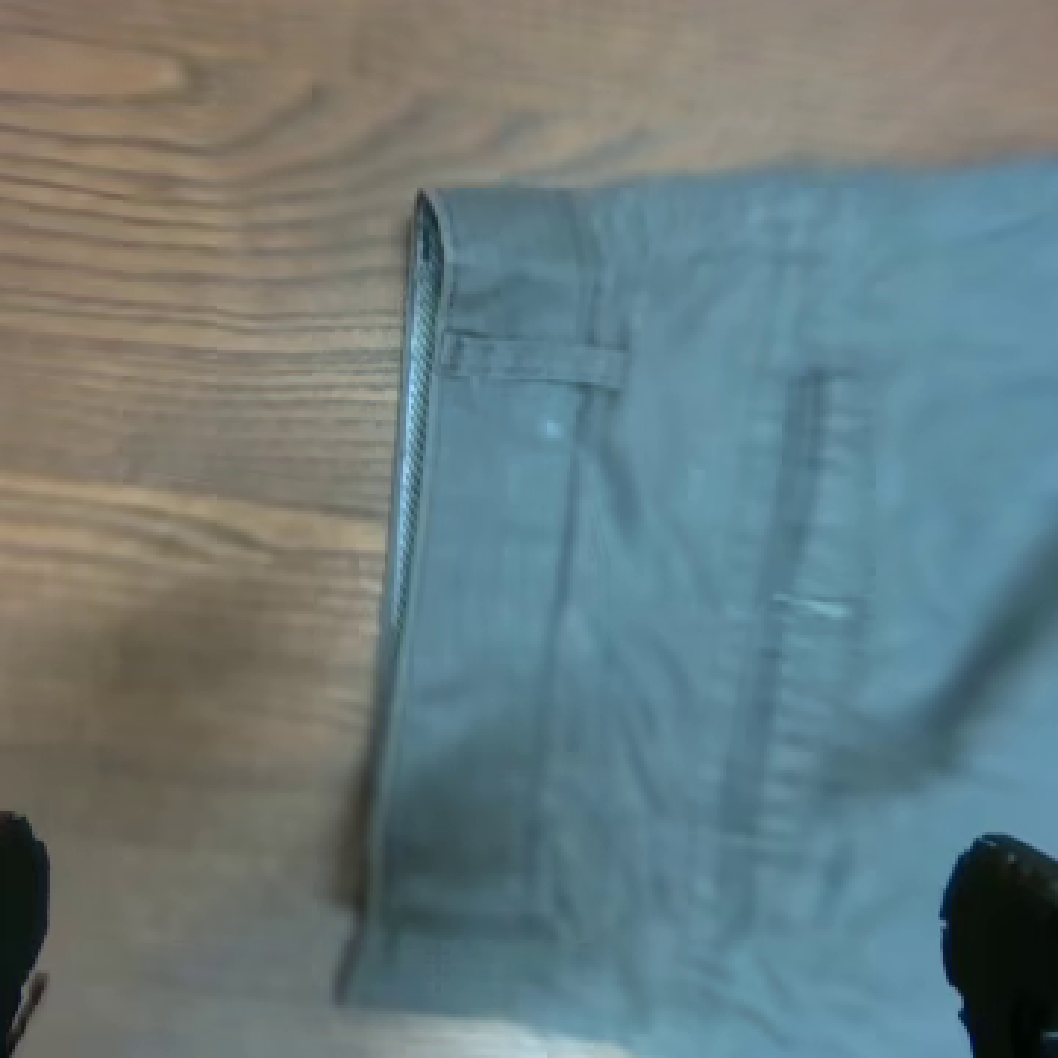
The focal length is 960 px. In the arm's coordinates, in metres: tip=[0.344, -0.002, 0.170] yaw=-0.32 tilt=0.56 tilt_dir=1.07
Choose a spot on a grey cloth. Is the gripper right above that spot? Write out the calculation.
Grey cloth: pixel (915, 542)
Going straight down, the gripper lands at: (430, 708)
Error right in the image ≈ 0.133 m
Error up in the image ≈ 0.047 m
Image right, in the arm's axes = (cos(yaw), sin(yaw)) = (cos(-0.32), sin(-0.32)) = (0.949, -0.315)
Image up, in the arm's axes = (-sin(yaw), cos(yaw)) = (0.315, 0.949)
Move = error right · image right + error up · image up = 0.133 · (0.949, -0.315) + 0.047 · (0.315, 0.949) = (0.141, 0.003) m
Target = tip + move = (0.344, -0.002) + (0.141, 0.003) = (0.485, 0.001) m
Length of the move = √(0.141² + 0.003²) = 0.141 m
Lined up (within 0.02 m)? 0.141 ≥ 0.02, so no
